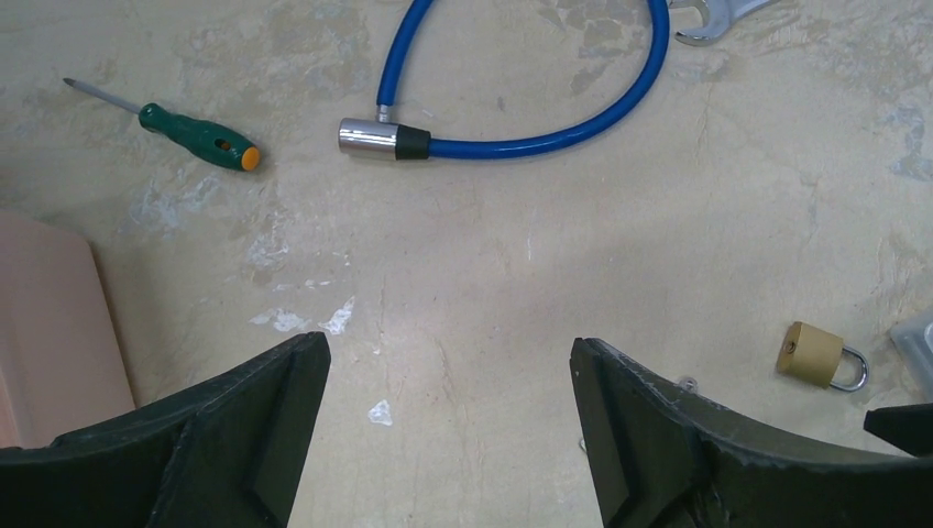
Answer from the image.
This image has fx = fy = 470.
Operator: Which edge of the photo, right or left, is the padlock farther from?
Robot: left
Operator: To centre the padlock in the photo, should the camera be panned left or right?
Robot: right
